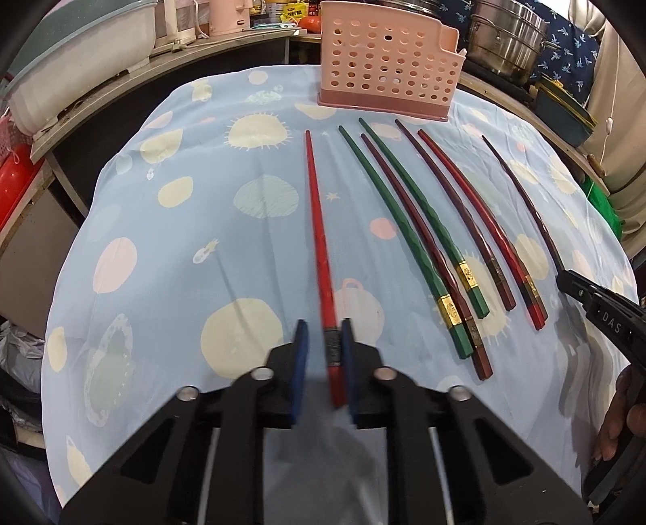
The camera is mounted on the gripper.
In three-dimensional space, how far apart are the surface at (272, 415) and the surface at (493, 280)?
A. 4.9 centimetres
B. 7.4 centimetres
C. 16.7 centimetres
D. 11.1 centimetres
C. 16.7 centimetres
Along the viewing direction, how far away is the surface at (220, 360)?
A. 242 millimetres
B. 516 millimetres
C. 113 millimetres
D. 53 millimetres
C. 113 millimetres
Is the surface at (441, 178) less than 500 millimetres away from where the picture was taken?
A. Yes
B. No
A. Yes
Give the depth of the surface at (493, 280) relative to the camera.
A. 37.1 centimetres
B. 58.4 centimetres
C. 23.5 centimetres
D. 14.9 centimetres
D. 14.9 centimetres
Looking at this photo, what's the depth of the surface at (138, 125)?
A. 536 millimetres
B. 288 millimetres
A. 536 millimetres
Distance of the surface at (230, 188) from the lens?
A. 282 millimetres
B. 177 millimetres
B. 177 millimetres
